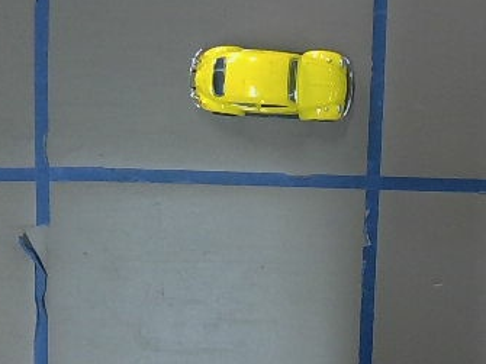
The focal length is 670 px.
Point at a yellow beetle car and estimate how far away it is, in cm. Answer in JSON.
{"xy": [237, 81], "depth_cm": 44.5}
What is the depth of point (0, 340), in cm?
49.9
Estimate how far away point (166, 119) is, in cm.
48.6
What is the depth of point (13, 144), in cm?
48.6
